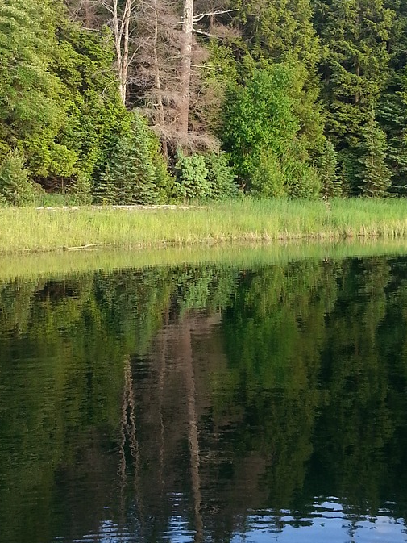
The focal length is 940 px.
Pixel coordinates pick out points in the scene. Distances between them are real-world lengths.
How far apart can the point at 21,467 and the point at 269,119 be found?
3538cm

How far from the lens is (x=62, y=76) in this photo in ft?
134

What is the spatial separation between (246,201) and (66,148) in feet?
26.1

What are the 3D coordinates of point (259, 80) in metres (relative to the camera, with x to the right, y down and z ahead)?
(2.52, -8.52, 41.69)

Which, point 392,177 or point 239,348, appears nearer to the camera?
point 239,348

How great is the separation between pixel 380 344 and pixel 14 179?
24.1m

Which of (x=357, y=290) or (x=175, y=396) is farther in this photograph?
(x=357, y=290)

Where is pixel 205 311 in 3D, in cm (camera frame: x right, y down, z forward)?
(4, 69, 1627)

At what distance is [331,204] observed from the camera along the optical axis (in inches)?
1431

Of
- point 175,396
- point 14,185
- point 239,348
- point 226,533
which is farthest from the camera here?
point 14,185

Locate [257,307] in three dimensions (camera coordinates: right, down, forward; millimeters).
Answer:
(958, 626, 16705)

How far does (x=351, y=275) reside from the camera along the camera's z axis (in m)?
21.5

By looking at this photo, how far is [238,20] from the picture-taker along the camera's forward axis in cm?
4614

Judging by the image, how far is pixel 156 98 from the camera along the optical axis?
1605 inches

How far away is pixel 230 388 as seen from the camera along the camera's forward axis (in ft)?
34.8

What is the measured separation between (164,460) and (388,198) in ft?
121

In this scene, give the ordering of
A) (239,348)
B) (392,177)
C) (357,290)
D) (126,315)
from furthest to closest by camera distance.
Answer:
(392,177) > (357,290) > (126,315) > (239,348)

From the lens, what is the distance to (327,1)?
49.9 metres

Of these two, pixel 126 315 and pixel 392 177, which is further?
pixel 392 177

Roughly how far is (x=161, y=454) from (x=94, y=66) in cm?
3474

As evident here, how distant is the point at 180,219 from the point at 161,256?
4.82 meters

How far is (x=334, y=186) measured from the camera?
4522cm

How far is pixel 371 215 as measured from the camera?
113 ft
